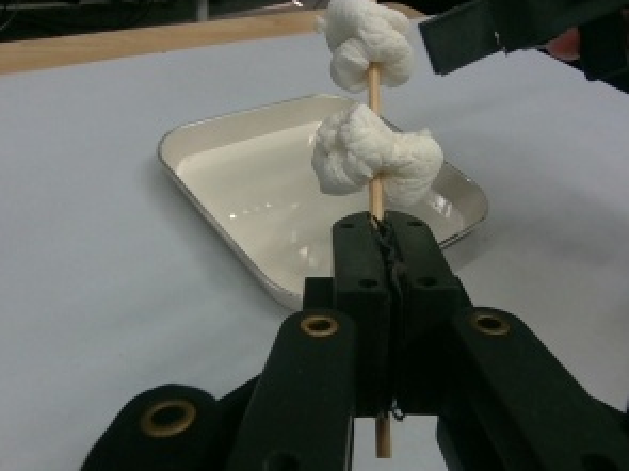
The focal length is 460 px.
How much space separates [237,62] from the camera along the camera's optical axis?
1.274 feet

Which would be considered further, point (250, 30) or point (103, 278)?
point (250, 30)

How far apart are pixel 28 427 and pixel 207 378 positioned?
6.1 cm

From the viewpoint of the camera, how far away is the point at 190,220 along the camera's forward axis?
247 mm

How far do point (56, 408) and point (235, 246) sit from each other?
0.302 feet

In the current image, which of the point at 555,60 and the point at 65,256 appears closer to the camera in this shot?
the point at 65,256

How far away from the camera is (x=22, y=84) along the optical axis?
0.319 m

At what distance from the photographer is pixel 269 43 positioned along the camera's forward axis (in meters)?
0.428

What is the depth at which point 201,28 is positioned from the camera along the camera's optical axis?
47.5 cm

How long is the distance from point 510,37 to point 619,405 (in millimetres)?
171

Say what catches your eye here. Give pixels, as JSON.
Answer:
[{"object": "thin wooden skewer", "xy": [376, 201]}]

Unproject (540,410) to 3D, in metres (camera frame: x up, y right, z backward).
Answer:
(-0.021, 0.027, -0.054)

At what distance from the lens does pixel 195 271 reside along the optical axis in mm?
222

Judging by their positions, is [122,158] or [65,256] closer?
[65,256]

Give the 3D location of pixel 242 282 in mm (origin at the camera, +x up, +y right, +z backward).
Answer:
(-22, -34, -221)

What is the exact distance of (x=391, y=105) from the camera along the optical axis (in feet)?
1.232

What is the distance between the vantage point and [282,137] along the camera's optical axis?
1.024 feet

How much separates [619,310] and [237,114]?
249mm
